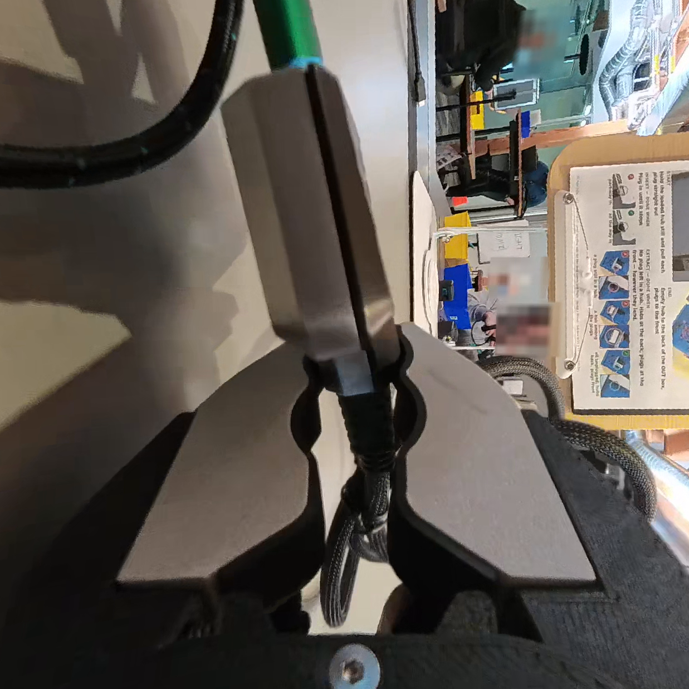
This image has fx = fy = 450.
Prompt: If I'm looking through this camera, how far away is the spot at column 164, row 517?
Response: 0.072 m

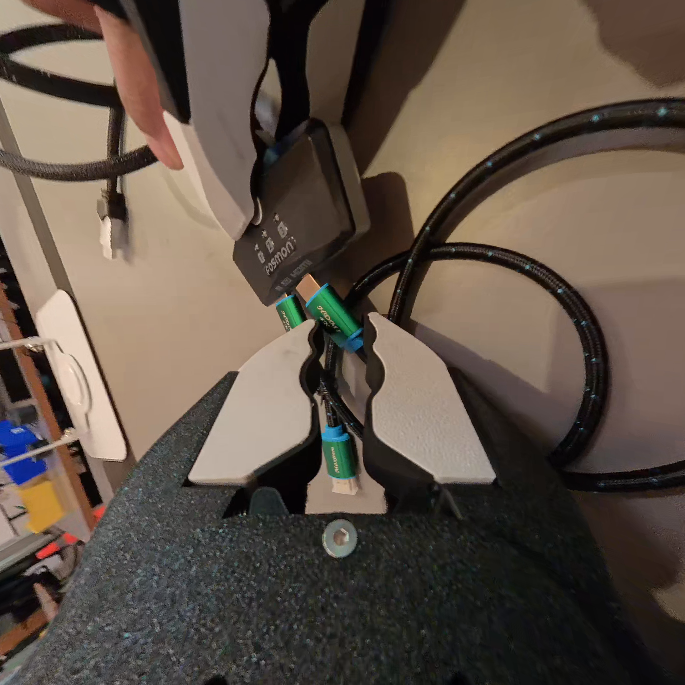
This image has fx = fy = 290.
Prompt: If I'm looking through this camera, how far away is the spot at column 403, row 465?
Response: 0.067 m

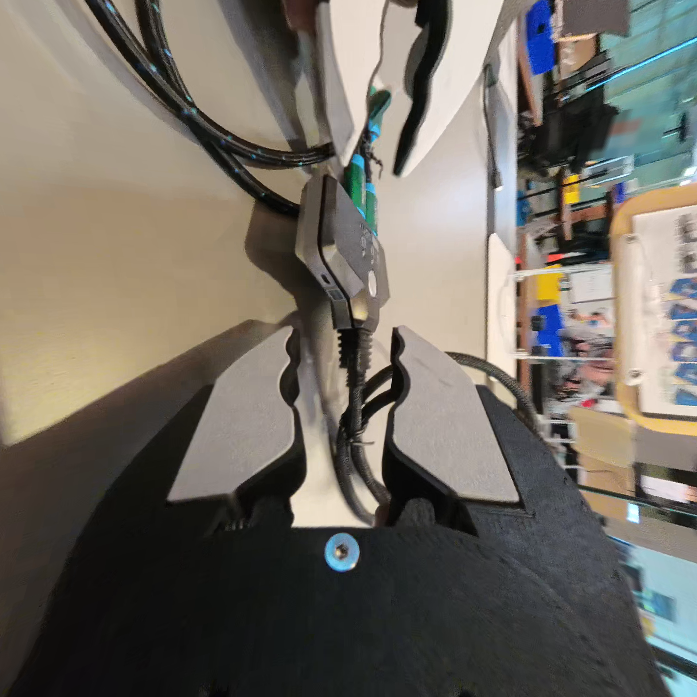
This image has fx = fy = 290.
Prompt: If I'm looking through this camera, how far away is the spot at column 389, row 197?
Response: 0.236 m

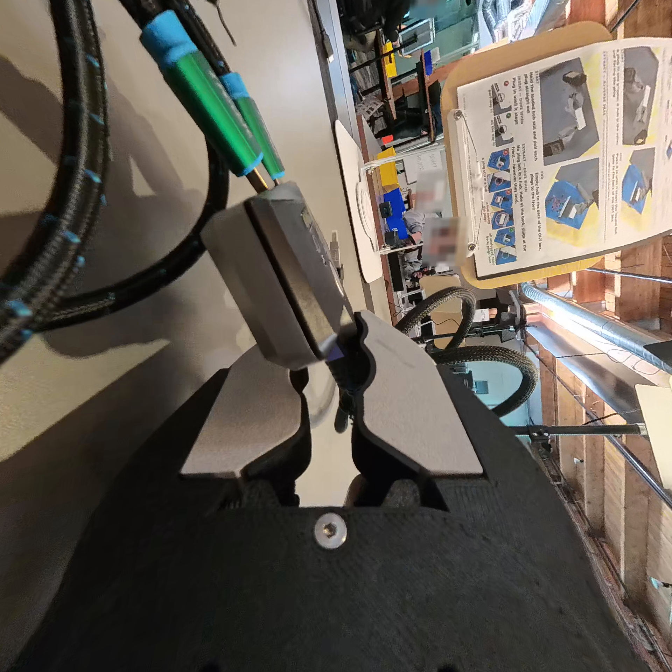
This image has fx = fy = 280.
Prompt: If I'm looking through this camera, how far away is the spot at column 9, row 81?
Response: 0.080 m

